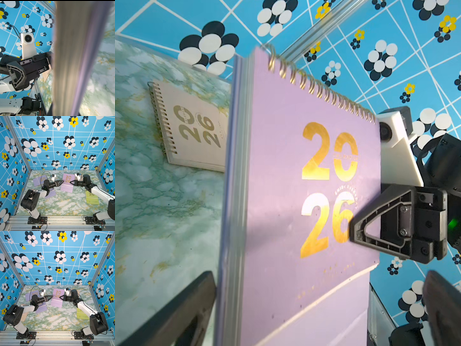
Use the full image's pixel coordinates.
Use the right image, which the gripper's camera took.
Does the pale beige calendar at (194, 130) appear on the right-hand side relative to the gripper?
No.
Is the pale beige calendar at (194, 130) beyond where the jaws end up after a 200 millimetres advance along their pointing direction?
Yes.
